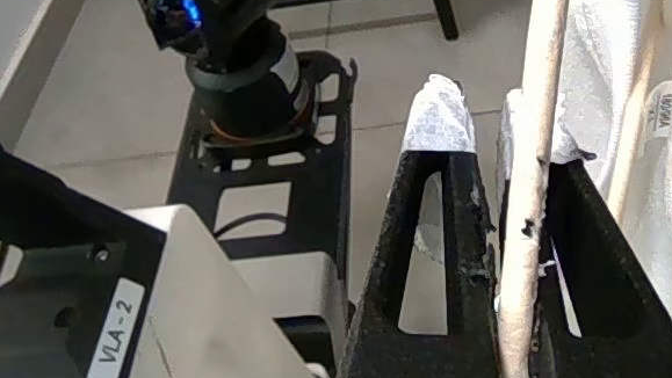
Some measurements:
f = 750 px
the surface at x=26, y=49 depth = 1.58 metres
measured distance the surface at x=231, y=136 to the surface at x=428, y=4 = 0.92 metres
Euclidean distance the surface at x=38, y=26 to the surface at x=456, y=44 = 0.88 metres
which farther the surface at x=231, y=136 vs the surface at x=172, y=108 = the surface at x=172, y=108
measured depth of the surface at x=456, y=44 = 1.37 metres
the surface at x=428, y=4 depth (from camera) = 1.47 metres
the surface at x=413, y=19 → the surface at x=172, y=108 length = 0.50 metres
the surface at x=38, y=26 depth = 1.62 metres
